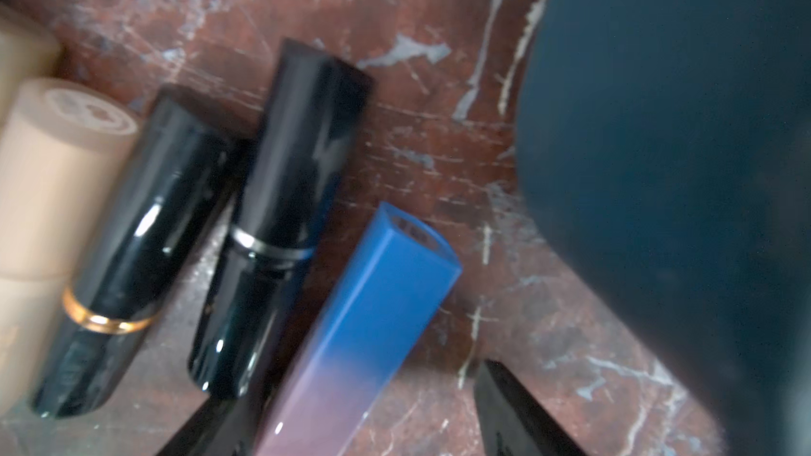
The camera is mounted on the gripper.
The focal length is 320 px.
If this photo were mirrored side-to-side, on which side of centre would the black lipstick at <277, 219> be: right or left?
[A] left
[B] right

B

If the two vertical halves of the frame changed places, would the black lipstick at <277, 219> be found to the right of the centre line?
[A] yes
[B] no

A

